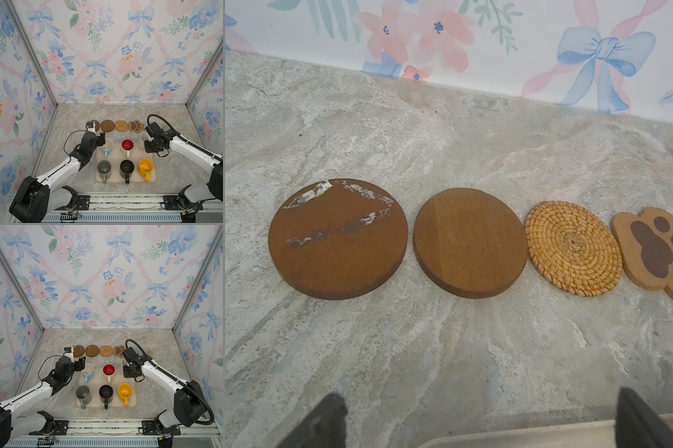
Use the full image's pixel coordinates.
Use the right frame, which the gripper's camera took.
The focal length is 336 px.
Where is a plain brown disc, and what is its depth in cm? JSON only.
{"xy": [470, 243], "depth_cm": 30.6}
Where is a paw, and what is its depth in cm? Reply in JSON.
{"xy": [662, 256], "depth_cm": 36.2}
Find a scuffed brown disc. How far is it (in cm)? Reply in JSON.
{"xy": [339, 238], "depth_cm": 27.6}
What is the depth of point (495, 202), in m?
0.343
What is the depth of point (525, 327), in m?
0.283
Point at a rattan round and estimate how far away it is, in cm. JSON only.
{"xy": [574, 248], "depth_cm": 34.0}
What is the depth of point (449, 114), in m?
0.428
